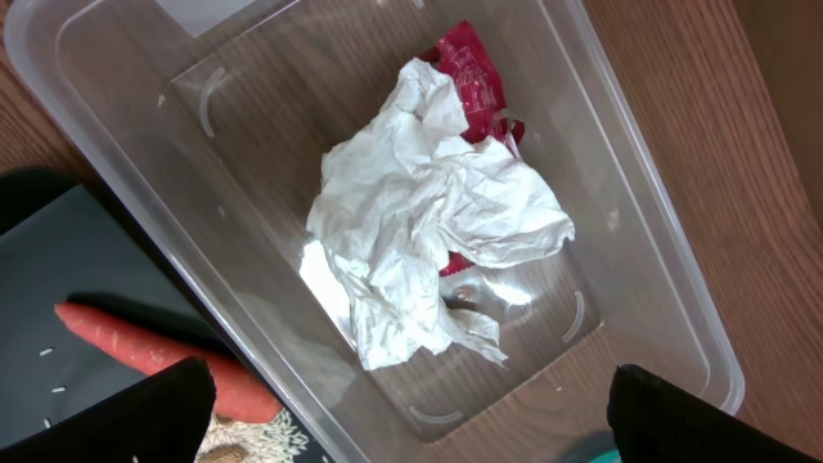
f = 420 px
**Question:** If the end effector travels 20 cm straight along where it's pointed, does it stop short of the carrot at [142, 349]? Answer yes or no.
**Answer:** no

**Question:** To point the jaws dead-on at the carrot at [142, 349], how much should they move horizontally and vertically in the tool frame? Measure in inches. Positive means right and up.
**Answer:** [-5.9, -3.4]

